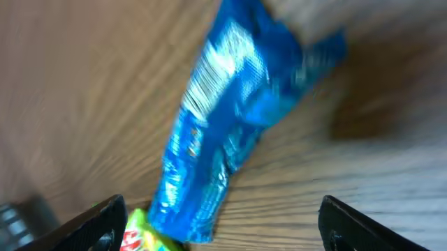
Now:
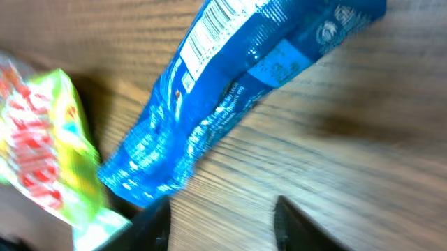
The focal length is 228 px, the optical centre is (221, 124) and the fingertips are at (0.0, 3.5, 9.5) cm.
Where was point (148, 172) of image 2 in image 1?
out of view
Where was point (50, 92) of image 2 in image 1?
[136, 227]
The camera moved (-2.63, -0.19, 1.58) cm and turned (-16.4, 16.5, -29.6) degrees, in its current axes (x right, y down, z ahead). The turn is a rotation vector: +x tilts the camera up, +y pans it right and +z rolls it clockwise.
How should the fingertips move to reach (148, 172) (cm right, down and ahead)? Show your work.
In image 1: out of view, so can't triangulate
Depth: about 13.8 cm
Right of the camera = (x - centre x) * depth / focal length = (148 - 221) * 13.8 / 228 = -4.4 cm
Down from the camera = (y - centre y) * depth / focal length = (172 - 124) * 13.8 / 228 = 2.9 cm
From the fingertips = (right, down, depth) - fingertips = (-4.4, 2.9, 13.8) - (0.0, 3.5, 9.5) = (-4.4, -0.6, 4.3) cm
Between the fingers? no
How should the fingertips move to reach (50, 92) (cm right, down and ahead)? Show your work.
In image 1: (136, 227)
Lens distortion: small
With the camera's turn undone = (136, 227) rotated by (16.4, -16.5, 29.6) degrees = (29, 91)
Shift in x = 29 - 50 = -21 px
Pixels from centre = 29 - 221 = -192 px
Depth = (focal length * move right - pixels from centre * move ahead) / shift = (228 * (-2.63) - (-192) * 1.58) / (-21) = (-599.64 - (-303.36)) / (-21) = -296.28 / (-21) = 14.1 cm
Right of the camera = (x - centre x) * depth / focal length = (50 - 221) * 14.1 / 228 = -10.6 cm
Down from the camera = (y - centre y) * depth / focal length = (92 - 124) * 14.1 / 228 = -2.0 cm
From the fingertips = (right, down, depth) - fingertips = (-10.6, -2.0, 14.1) - (0.0, 3.5, 9.5) = (-10.6, -5.5, 4.6) cm
Between the fingers? no
